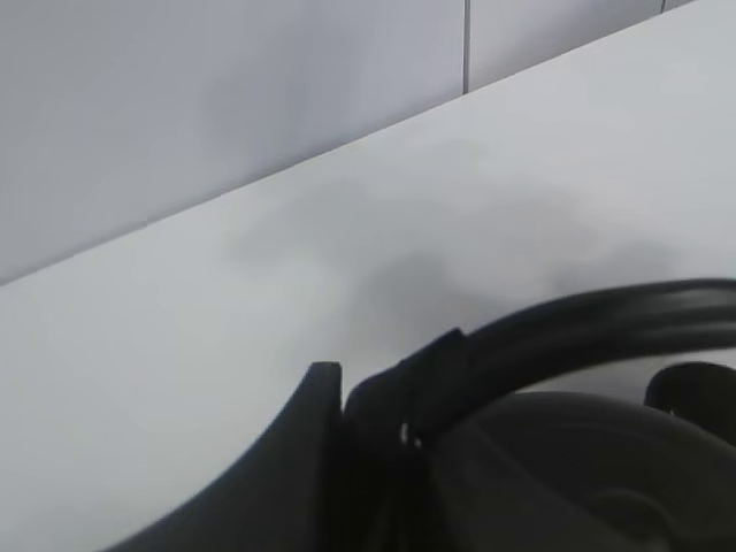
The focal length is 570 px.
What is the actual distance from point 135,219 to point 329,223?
139 millimetres

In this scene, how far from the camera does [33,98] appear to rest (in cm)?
32.5

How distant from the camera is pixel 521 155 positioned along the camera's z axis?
1.381 ft

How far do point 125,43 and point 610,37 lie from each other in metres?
0.46

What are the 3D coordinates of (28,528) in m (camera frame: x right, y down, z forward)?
(-0.142, 0.117, 0.240)

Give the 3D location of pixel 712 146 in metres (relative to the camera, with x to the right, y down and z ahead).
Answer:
(0.243, -0.073, 0.401)

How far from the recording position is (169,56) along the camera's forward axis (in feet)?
1.17

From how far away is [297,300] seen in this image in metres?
0.33

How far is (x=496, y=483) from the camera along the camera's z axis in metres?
0.07

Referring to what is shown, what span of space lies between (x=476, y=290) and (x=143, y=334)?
18.9cm

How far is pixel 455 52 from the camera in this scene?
0.50m

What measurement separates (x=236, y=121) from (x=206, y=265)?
0.366ft

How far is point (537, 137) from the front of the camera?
0.44 metres

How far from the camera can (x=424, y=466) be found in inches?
3.21

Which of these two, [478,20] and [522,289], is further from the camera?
[478,20]

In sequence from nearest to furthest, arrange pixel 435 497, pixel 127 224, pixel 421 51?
1. pixel 435 497
2. pixel 127 224
3. pixel 421 51

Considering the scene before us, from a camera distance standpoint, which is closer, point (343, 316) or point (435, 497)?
point (435, 497)
